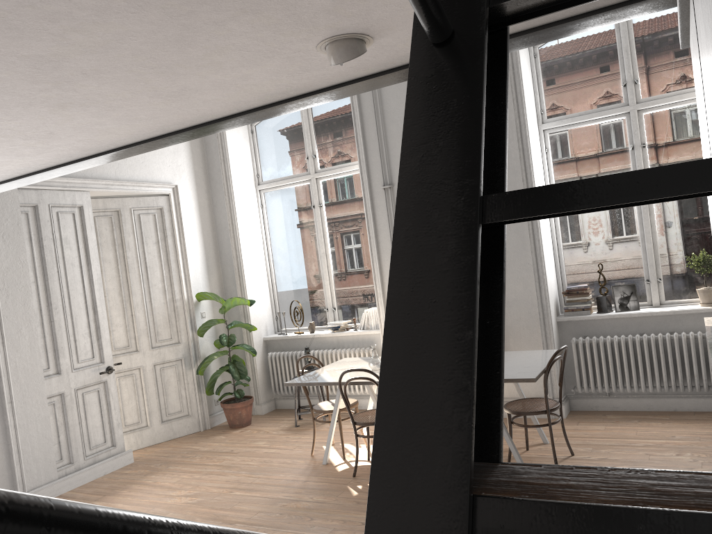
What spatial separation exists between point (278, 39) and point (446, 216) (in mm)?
1474

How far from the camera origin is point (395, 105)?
258 inches

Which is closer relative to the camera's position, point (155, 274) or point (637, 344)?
point (637, 344)

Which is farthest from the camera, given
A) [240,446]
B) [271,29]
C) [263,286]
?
[263,286]

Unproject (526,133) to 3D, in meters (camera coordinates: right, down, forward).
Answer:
(1.64, -1.33, 5.91)

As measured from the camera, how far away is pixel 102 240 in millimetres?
6749

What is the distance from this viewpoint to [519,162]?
598 centimetres

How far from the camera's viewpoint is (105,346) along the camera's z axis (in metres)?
6.25

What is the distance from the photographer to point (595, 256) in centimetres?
620

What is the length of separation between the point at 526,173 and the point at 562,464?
2705 millimetres

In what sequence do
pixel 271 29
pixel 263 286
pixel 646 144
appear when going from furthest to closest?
pixel 263 286, pixel 646 144, pixel 271 29

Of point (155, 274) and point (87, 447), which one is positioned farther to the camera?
point (155, 274)

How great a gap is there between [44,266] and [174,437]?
2.49 metres

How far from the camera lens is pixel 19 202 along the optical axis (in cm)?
561

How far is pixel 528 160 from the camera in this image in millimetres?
5937

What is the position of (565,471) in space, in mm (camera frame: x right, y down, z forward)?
(155, 147, 456)

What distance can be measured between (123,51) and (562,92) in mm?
5380

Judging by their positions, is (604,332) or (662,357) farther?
(604,332)

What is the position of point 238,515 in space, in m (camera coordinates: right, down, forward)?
(-0.87, 1.82, 4.60)

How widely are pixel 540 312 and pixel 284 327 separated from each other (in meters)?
3.48

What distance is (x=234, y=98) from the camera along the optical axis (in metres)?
2.37

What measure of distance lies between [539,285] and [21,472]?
4.99 meters

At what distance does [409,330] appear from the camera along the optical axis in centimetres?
50
